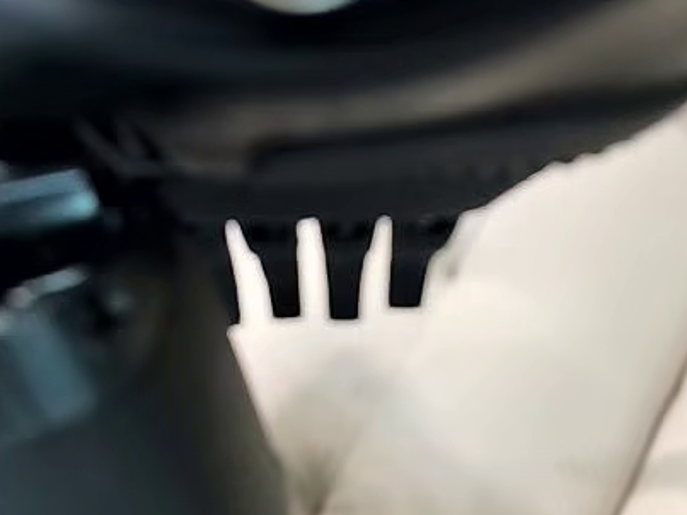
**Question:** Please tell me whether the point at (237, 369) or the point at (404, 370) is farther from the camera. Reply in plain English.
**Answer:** The more distant is the point at (404, 370).

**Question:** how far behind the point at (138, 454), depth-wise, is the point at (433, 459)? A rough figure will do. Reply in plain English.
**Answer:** 24 centimetres, approximately.

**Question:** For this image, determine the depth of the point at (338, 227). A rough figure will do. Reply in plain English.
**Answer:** It's 10 centimetres away.

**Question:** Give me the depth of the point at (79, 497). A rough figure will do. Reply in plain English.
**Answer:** Roughly 6 centimetres.

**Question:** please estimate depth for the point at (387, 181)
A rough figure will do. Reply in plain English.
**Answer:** Maybe 7 centimetres.

